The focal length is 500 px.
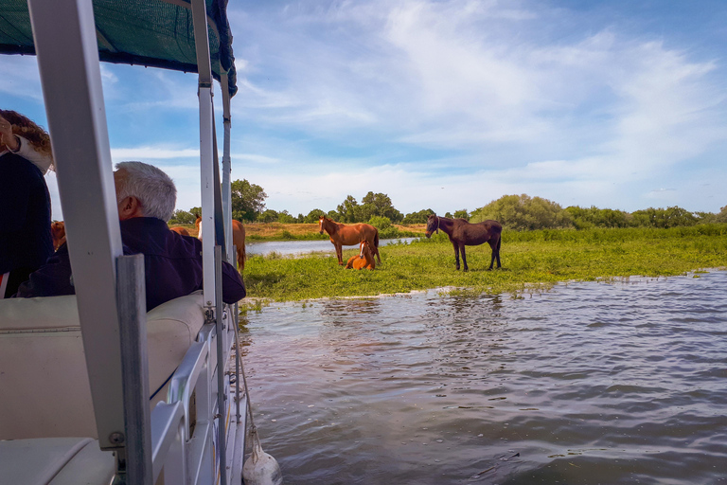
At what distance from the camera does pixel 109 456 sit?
3.91 feet

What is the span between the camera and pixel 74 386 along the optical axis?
4.45ft

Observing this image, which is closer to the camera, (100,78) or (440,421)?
(100,78)

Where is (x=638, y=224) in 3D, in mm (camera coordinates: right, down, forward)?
(23499, -1496, 43062)

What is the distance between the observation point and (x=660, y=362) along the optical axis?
4738 millimetres

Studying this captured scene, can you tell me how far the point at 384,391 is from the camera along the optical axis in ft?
13.3

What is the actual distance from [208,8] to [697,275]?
12111 millimetres

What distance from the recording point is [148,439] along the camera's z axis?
680 millimetres

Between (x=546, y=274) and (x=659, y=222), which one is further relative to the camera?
(x=659, y=222)

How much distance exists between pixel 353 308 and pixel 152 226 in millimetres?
6225

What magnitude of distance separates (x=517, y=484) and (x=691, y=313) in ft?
18.9

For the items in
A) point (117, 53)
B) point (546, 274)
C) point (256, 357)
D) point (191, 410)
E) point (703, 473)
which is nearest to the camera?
point (191, 410)

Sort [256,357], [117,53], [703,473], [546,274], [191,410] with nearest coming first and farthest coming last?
[191,410] → [703,473] → [117,53] → [256,357] → [546,274]

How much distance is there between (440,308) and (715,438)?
15.4 feet

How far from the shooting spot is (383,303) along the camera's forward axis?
8.36 m

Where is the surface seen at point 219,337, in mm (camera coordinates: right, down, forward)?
(-464, 305, 1618)

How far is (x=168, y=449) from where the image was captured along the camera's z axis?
0.82 m

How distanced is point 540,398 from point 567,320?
3.05 meters

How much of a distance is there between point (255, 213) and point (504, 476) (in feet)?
168

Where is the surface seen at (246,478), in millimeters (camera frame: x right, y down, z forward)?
(-527, 1065, 2271)

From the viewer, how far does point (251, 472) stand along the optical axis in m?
2.28

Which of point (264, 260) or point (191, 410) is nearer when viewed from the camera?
point (191, 410)

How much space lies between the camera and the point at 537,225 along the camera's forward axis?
138 ft
